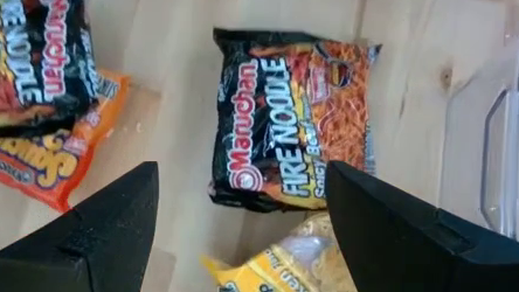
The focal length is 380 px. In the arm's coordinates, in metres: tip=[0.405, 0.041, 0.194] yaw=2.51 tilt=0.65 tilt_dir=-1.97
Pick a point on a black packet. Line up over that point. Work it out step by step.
Black packet: at (293, 119)
Spot straight below the gripper: (270, 208)
Offset right in the image ≈ 0.019 m
Offset up in the image ≈ 0.060 m
Image right, in the arm's axes = (cos(yaw), sin(yaw)) = (cos(2.51), sin(2.51)) = (-0.807, 0.590)
Image up, in the arm's axes = (-sin(yaw), cos(yaw)) = (-0.590, -0.807)
Move = offset right × image right + offset up × image up = 0.019 × (-0.807, 0.590) + 0.060 × (-0.590, -0.807) = (-0.051, -0.037) m
New position = tip + move = (0.405, 0.041) + (-0.051, -0.037) = (0.354, 0.004) m
Length of the move = √((-0.051)² + (-0.037)²) = 0.063 m
Already lined up (within 0.02 m)? 0.063 ≥ 0.02, so no
